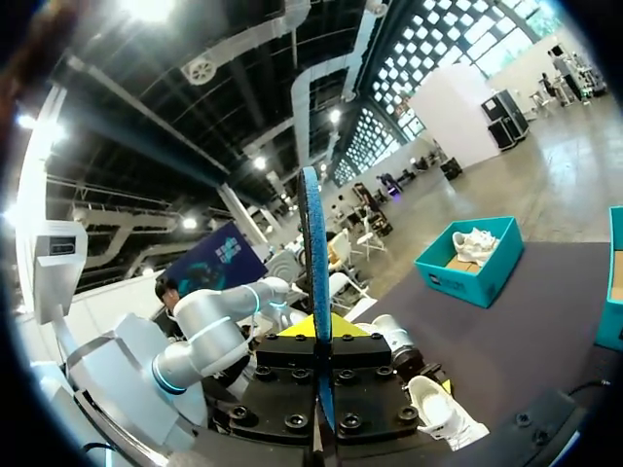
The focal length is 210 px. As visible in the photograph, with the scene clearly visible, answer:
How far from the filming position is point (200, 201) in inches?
245.88

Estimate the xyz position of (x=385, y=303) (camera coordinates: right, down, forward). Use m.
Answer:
(0.300, 0.315, 0.947)

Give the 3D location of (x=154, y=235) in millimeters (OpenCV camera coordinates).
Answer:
(-5996, -117, 5351)

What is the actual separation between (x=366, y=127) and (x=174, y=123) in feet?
21.292

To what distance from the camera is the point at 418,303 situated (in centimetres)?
76.6

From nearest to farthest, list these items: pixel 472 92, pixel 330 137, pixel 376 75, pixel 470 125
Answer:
1. pixel 472 92
2. pixel 470 125
3. pixel 376 75
4. pixel 330 137

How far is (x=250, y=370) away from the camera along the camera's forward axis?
1.281m

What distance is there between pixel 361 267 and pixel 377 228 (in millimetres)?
1261

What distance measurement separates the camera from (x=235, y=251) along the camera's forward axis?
5.990 ft

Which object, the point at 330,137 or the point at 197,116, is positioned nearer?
the point at 197,116

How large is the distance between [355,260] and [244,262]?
10.739 feet

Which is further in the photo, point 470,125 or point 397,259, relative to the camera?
point 470,125

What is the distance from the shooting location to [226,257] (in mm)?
1784

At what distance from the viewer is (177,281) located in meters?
1.549

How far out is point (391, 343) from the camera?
1.702 feet

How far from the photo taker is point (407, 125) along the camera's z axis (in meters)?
5.922

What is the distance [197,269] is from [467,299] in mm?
2020

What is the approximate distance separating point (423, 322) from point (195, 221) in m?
7.740

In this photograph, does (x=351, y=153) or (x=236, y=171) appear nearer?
(x=236, y=171)

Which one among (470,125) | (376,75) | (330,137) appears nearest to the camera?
(470,125)

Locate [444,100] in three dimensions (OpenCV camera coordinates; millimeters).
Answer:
(3201, -3724, 3865)

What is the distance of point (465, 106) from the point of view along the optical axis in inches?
137.16

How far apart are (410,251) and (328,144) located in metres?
5.799
